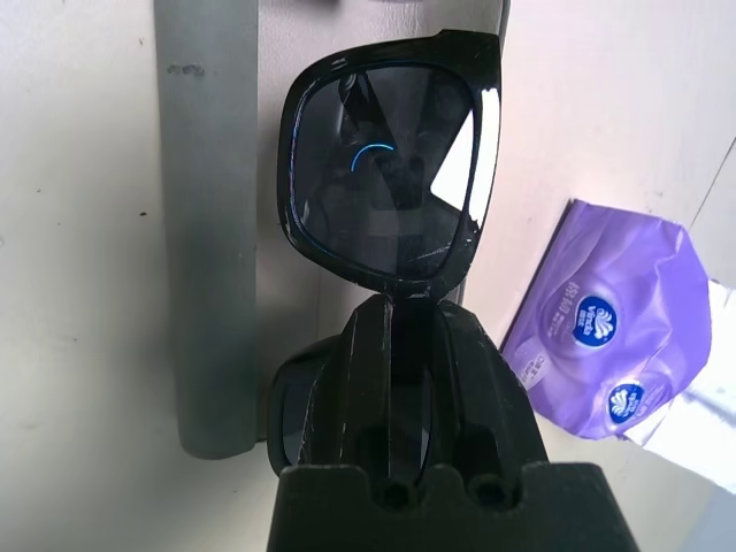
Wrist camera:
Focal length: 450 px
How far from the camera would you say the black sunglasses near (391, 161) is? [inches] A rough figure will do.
~4in.
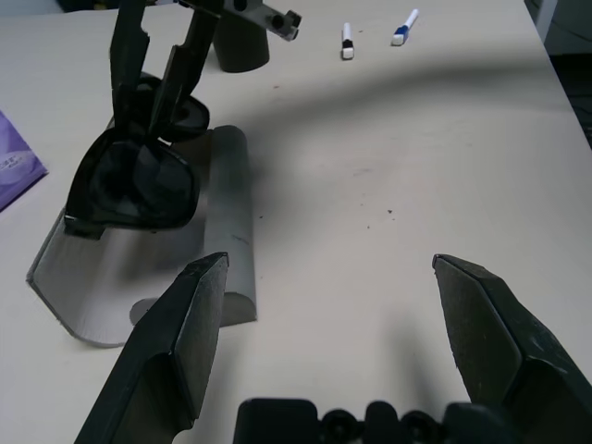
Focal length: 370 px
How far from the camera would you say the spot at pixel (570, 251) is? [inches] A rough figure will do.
~7in.
